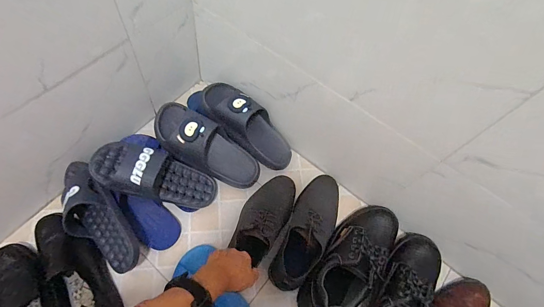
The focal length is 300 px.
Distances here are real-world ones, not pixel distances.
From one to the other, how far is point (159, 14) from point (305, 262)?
23.43 inches

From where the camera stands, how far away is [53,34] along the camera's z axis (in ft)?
1.56

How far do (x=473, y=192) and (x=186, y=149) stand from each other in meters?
0.59

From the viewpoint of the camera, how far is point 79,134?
0.65 meters

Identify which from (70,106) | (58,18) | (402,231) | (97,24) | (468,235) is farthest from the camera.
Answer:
(402,231)

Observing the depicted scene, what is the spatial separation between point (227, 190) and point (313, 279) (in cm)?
28.9

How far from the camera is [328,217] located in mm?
745

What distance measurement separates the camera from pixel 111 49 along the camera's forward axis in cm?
57.3

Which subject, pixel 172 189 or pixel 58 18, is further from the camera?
pixel 172 189

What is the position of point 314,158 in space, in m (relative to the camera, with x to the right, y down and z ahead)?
(0.106, 0.011, 0.795)

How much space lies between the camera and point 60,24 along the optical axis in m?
0.48

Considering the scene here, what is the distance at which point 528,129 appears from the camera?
1.793ft

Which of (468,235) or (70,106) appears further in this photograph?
(468,235)

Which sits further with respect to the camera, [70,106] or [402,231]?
[402,231]

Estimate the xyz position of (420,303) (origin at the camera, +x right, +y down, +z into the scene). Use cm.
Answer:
(26.8, 27.1, 58.6)

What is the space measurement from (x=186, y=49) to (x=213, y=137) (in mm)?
246

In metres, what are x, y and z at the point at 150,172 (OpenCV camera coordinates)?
(-0.256, 0.039, 0.614)

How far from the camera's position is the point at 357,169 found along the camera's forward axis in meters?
0.76

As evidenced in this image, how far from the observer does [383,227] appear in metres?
0.68

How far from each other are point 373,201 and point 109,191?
0.62m

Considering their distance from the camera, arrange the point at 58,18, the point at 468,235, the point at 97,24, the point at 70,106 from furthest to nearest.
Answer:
the point at 468,235
the point at 70,106
the point at 97,24
the point at 58,18

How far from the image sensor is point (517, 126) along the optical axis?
0.56m

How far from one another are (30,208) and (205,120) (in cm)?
45.9
